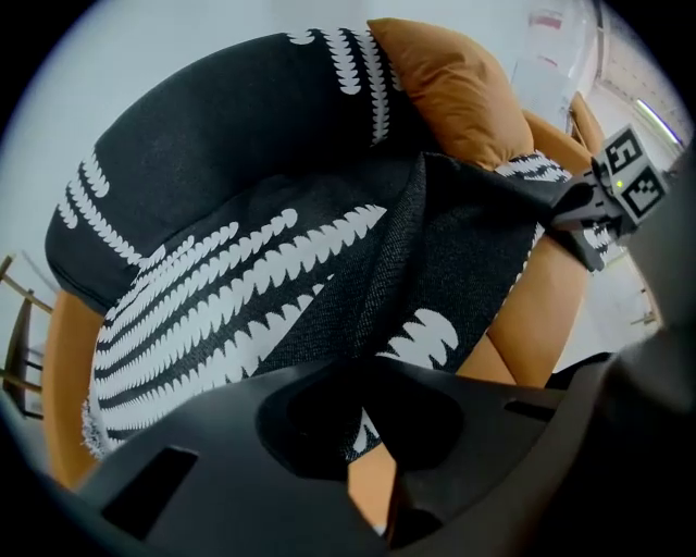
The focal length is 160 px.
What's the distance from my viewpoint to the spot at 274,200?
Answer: 0.233 m.
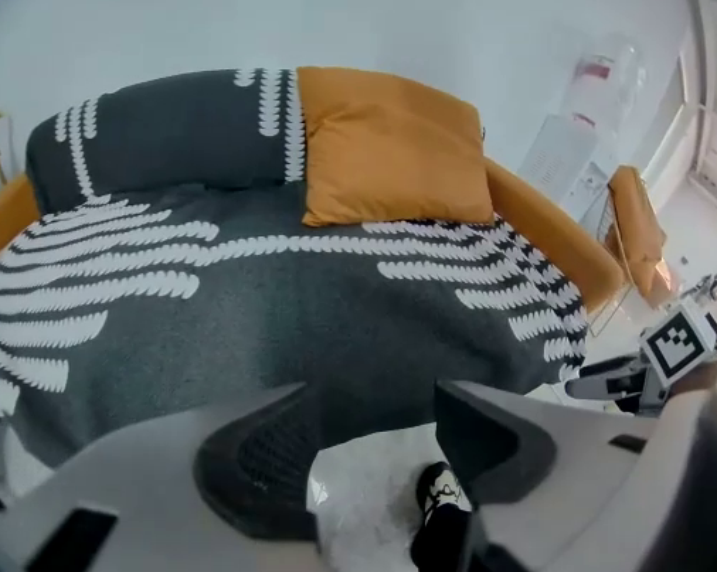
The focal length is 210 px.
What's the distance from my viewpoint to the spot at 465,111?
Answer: 0.437 m.
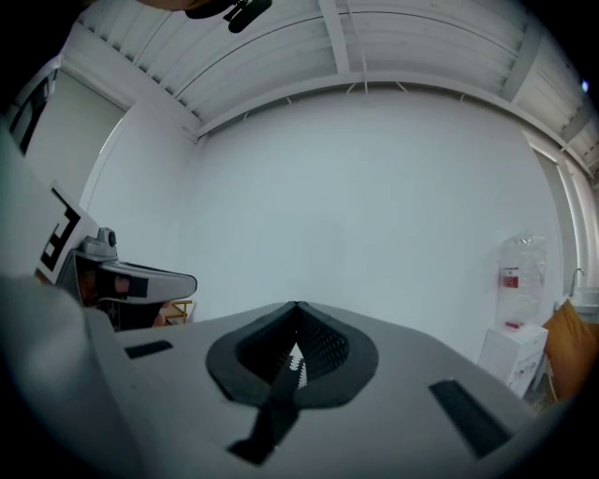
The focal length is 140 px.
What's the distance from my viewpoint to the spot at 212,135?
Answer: 1.526 m.
